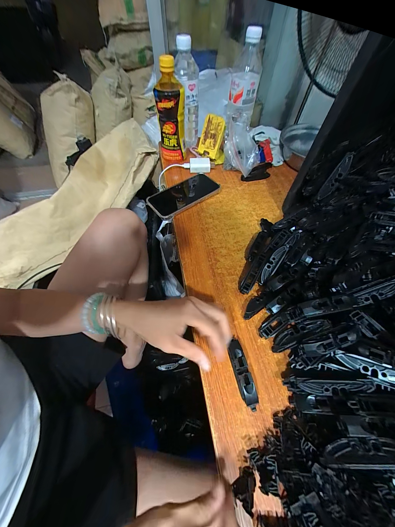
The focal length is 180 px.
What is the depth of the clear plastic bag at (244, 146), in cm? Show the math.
Opposite edges: (235, 116), (227, 169)
True size ≈ 14.1 cm
Size in the image = √((235 − 227)² + (169 − 116)²) = 54 px
Depth = focal length × true size / size in the image = 180 × 14.1 / 54 = 47.0 cm
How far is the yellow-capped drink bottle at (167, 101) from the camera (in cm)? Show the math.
Opposite edges: (167, 54), (170, 162)
True size ≈ 26.3 cm
Size in the image = √((170 − 167)² + (162 − 54)²) = 108 px
Depth = focal length × true size / size in the image = 180 × 26.3 / 108 = 43.8 cm
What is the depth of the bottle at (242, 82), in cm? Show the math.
Opposite edges: (248, 26), (227, 128)
True size ≈ 26.7 cm
Size in the image = √((248 − 227)² + (128 − 26)²) = 104 px
Depth = focal length × true size / size in the image = 180 × 26.7 / 104 = 46.2 cm
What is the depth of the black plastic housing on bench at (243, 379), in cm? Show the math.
Opposite edges: (232, 338), (254, 411)
True size ≈ 10.0 cm
Size in the image = √((254 − 232)² + (411 − 338)²) = 76 px
Depth = focal length × true size / size in the image = 180 × 10.0 / 76 = 23.7 cm
